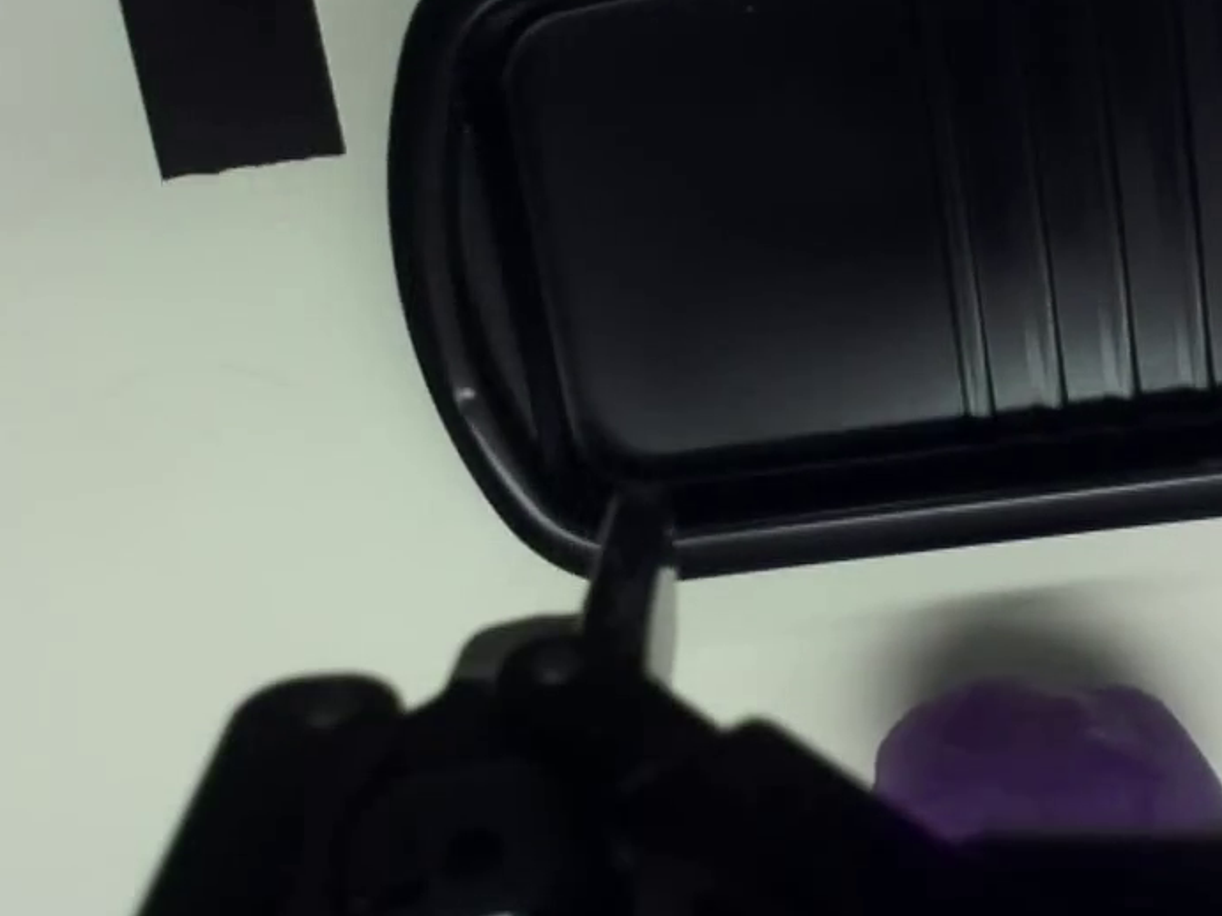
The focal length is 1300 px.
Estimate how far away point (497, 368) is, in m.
0.32
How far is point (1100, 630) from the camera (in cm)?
33.6
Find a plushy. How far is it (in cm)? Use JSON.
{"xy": [1049, 763], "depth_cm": 29.1}
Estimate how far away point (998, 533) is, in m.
0.30
